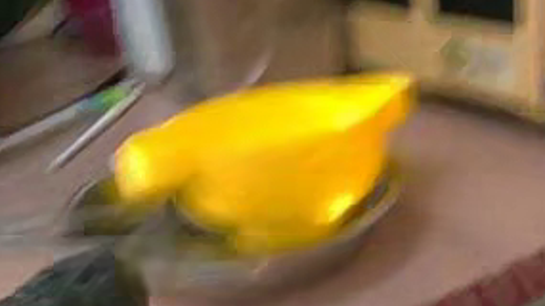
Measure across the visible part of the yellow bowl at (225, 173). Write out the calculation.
Physical size: about 12.2 cm
Edges: (118, 187), (388, 154)
Size in pixels = sqrt((388 - 118)^2 + (187 - 154)^2) = 272 px
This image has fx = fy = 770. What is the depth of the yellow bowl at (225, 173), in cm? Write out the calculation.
Distance = focal length * physical size / size in pixels = 770 * 12.2 / 272 = 34.5 cm
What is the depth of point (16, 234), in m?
0.42
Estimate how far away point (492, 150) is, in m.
0.45
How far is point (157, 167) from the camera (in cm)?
32.9
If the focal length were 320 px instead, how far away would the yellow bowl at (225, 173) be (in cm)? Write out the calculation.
Distance = focal length * physical size / size in pixels = 320 * 12.2 / 272 = 14.4 cm
